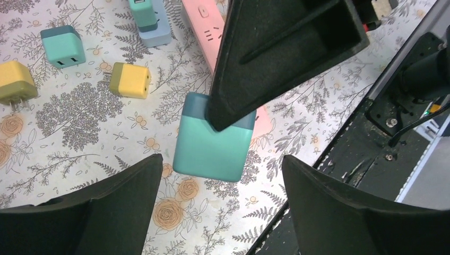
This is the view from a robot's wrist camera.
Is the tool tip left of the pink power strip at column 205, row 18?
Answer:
no
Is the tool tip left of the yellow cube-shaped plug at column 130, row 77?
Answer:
no
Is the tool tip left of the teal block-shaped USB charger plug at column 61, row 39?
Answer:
no
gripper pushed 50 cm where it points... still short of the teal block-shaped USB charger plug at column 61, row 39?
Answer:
no
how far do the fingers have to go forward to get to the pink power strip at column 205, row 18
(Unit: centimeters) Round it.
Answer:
about 25 cm
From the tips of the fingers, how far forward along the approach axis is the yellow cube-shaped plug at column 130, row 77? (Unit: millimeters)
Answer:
about 166 mm
